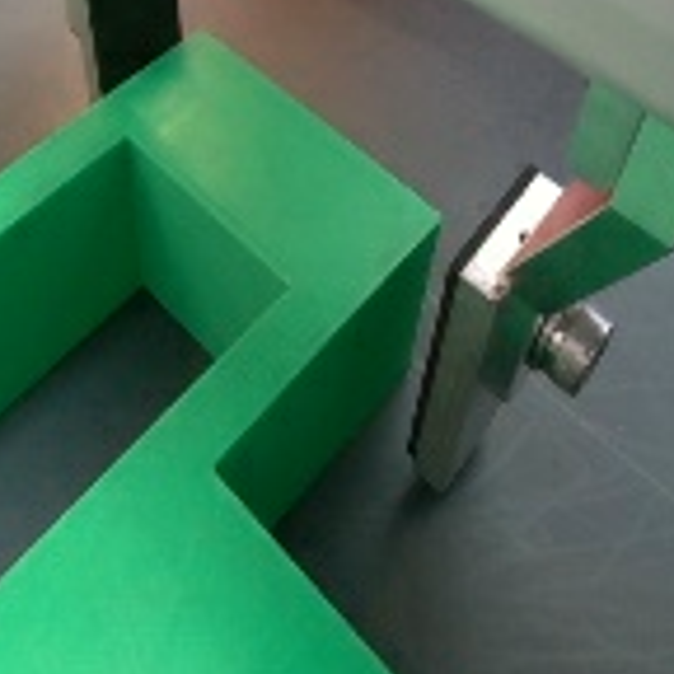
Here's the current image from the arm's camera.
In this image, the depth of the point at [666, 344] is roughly 16.1 cm.
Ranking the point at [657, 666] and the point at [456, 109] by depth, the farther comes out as the point at [456, 109].
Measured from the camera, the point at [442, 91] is 20.0 cm away.
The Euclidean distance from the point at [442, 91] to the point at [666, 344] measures 7.4 cm.
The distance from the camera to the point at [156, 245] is 14.4 cm.
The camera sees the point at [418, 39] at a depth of 21.0 cm.
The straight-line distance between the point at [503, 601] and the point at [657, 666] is 2.5 cm.
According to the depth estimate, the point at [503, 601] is 12.7 cm from the camera.
